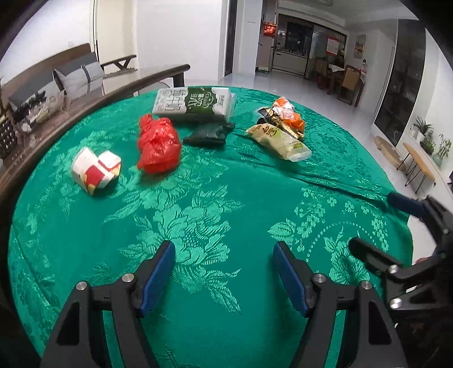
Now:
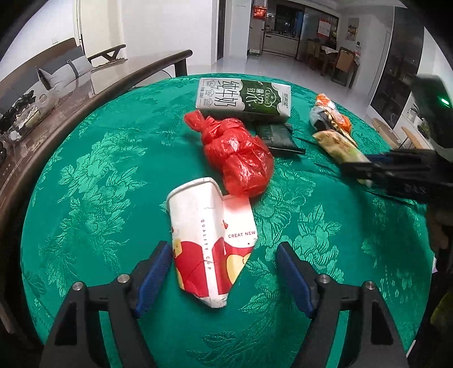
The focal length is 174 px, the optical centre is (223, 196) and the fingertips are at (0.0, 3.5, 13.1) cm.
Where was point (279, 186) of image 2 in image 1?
[190, 168]
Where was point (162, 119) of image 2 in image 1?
[133, 123]
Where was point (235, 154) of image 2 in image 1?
[150, 142]
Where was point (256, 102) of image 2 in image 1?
[196, 105]
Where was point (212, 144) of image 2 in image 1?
[142, 136]
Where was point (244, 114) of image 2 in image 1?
[186, 115]
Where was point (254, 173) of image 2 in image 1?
[156, 153]
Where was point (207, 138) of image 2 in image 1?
[142, 132]
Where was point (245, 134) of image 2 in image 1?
[167, 128]
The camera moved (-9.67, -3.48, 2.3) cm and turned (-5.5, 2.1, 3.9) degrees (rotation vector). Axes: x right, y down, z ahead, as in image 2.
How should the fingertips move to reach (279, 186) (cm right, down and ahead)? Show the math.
Match in image 1: (190, 168)
Lens distortion: small
Corrected for the turn = (190, 168) rotated by (5.5, -2.1, -3.9) degrees = (180, 153)
Shift in x = 180 - 279 = -99 px
Pixels from centre = 180 - 223 = -43 px
Depth = (focal length · move right - pixels from centre · move ahead) / shift = (174 · (-9.67) - (-43) · 2.3) / (-99) = (-1682.58 - (-98.9)) / (-99) = -1583.68 / (-99) = 16.0 cm
Right of the camera ≈ 5.3 cm
Down from the camera ≈ -0.9 cm
Offset = (right, down, depth) - fingertips = (5.3, -0.9, 16.0) - (0.0, 3.5, 13.1) = (5.3, -4.4, 2.9) cm
Is that point where the fingertips would close? no
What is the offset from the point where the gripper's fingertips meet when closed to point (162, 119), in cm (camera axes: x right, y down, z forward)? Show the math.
Match in image 1: (133, 123)
Lens distortion: too large to triangulate
Estimated depth ≈ 22.7 cm
Right of the camera ≈ -9.0 cm
Down from the camera ≈ -11.3 cm
Offset = (right, down, depth) - fingertips = (-9.0, -11.3, 22.7) - (0.0, 3.5, 13.1) = (-9.0, -14.8, 9.6) cm
Is that point where the fingertips would close? no
